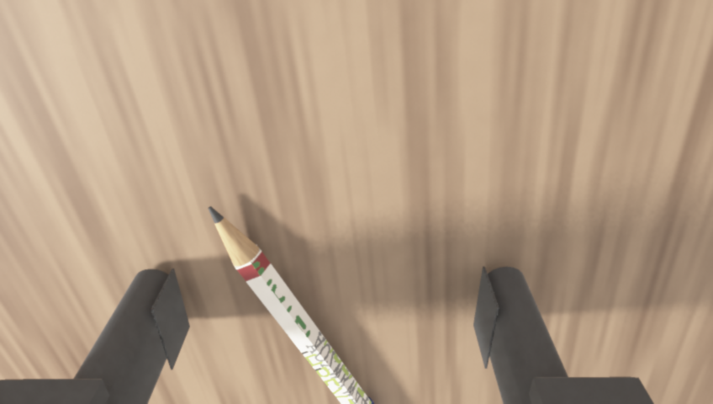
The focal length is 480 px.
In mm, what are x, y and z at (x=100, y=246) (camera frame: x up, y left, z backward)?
(-13, 74, -137)

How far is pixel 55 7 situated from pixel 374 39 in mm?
69

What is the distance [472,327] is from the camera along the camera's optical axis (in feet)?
0.507

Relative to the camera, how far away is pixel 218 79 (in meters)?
0.112

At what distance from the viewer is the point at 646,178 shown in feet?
0.411

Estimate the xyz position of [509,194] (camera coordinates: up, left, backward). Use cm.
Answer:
(0.2, -4.1, -12.8)

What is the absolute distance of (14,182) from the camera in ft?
0.414

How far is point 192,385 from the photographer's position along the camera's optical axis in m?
0.170

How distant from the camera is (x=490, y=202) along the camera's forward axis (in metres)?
0.129

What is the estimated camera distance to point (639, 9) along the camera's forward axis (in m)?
0.103

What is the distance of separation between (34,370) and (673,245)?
0.688 ft

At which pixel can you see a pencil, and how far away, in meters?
(288, 312), 0.139 meters

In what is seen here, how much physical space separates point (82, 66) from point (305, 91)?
0.051 meters

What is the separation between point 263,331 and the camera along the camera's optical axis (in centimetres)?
15.6

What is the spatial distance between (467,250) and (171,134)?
0.086 m
